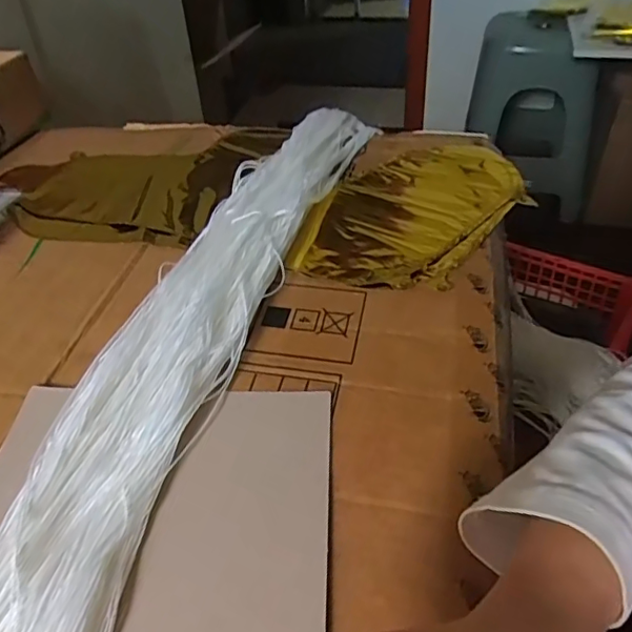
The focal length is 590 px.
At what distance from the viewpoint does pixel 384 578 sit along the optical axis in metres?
0.243

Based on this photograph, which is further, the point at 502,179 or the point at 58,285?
the point at 502,179

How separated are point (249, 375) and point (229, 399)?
0.020 m

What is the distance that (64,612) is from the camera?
0.220m

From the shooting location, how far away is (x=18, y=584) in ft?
0.733

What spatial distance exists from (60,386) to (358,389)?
16.6 cm

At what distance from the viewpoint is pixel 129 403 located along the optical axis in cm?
29.1

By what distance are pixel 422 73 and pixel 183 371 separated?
204.0 cm

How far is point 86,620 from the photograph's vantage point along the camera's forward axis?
21.9cm

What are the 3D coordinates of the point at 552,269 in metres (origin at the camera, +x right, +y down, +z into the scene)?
(0.337, -0.066, 0.841)

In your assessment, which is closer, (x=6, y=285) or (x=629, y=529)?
(x=629, y=529)

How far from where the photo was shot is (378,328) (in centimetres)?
35.9

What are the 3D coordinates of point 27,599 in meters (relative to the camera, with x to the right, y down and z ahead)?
(-0.108, 0.107, 0.222)

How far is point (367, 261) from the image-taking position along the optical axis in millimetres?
403

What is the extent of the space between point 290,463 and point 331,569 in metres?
0.053

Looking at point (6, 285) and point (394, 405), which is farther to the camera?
point (6, 285)

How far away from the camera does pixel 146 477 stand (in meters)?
0.267

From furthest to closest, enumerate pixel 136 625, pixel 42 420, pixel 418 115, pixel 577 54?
pixel 418 115 > pixel 577 54 > pixel 42 420 > pixel 136 625

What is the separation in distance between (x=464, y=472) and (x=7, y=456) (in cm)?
22.3

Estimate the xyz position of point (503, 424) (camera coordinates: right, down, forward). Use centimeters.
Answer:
(9.6, 5.5, 30.3)

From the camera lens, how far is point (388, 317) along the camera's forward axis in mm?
364

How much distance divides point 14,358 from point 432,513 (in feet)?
0.838

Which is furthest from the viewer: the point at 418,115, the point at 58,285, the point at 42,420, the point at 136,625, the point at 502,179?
the point at 418,115
